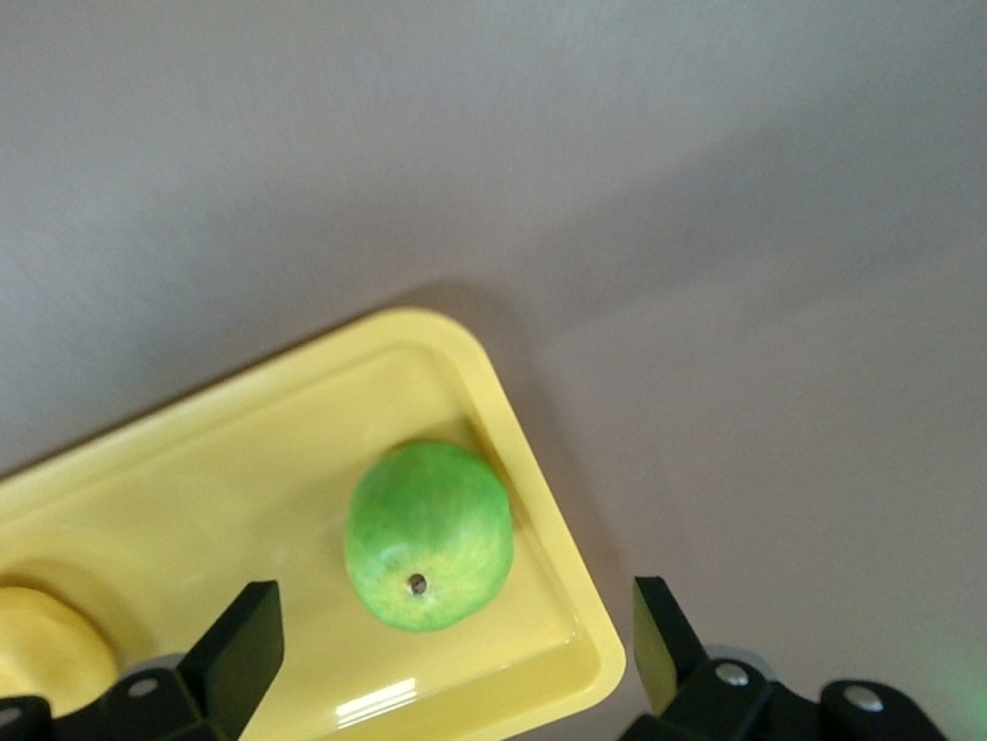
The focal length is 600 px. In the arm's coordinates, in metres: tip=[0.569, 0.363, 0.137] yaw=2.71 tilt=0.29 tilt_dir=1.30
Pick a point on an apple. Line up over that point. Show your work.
Apple: pixel (429, 531)
Spot straight below the gripper: (458, 393)
Gap right in the picture ≈ -0.013 m
Gap up in the picture ≈ -0.039 m
Picture right, in the arm's axes = (cos(yaw), sin(yaw)) = (cos(2.71), sin(2.71)) = (-0.908, 0.418)
Picture up, in the arm's axes = (-sin(yaw), cos(yaw)) = (-0.418, -0.908)
Move = gap right × picture right + gap up × picture up = -0.013 × (-0.908, 0.418) + (-0.039) × (-0.418, -0.908) = (0.028, 0.030) m
New position = tip + move = (0.569, 0.363) + (0.028, 0.030) = (0.597, 0.393) m
Length of the move = √(0.028² + 0.030²) = 0.041 m
Already lined up (within 0.02 m)? 0.041 ≥ 0.02, so no
